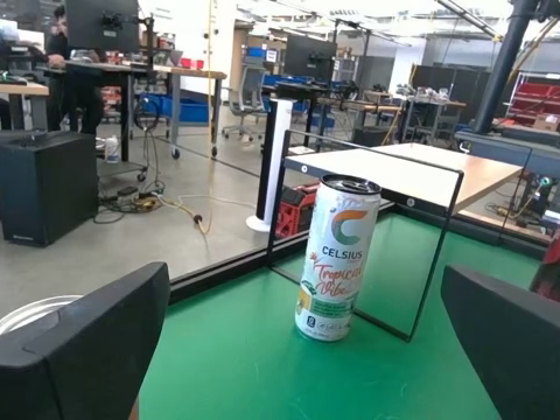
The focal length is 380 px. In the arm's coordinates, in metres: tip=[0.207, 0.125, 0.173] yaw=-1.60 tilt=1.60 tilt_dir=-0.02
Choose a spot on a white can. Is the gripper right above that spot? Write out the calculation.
White can: pixel (333, 274)
Where the gripper would land: below the picture
Error right in the picture ≈ 0.056 m
Error up in the picture ≈ 0.208 m
Picture right, in the arm's axes = (cos(yaw), sin(yaw)) = (cos(-1.60), sin(-1.60)) = (-0.029, -1.000)
Picture up, in the arm's axes = (-sin(yaw), cos(yaw)) = (1.000, -0.029)
Move = error right × picture right + error up × picture up = 0.056 × (-0.029, -1.000) + 0.208 × (1.000, -0.029) = (0.206, -0.062) m
Target = tip + move = (0.207, 0.125) + (0.206, -0.062) = (0.413, 0.063) m
Length of the move = √(0.206² + (-0.062)²) = 0.215 m
Lined up (within 0.02 m)? 0.215 ≥ 0.02, so no
